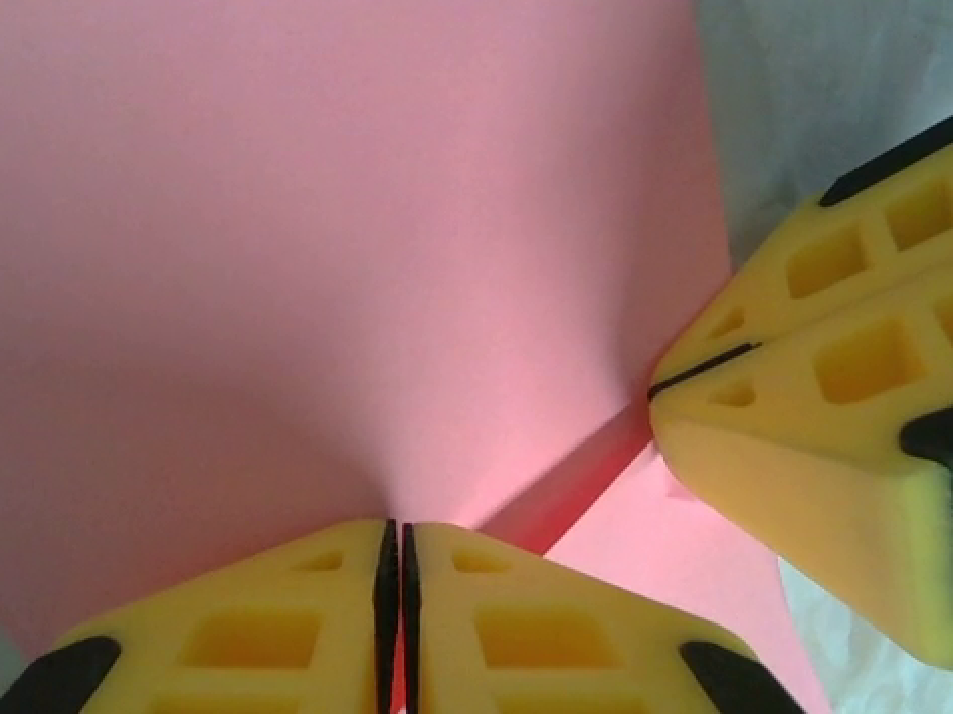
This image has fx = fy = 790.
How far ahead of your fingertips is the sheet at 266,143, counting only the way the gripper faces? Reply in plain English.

The sheet at 266,143 lies ahead of the gripper tips, along the gripper axis, by 0.7 cm.

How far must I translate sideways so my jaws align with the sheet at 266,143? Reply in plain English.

The sideways correction needed to align the end effector with the sheet at 266,143 is 1.3 cm to the left.

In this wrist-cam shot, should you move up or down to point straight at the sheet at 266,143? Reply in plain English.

Seen from the hand camera, aiming at the sheet at 266,143 calls for a shift up.

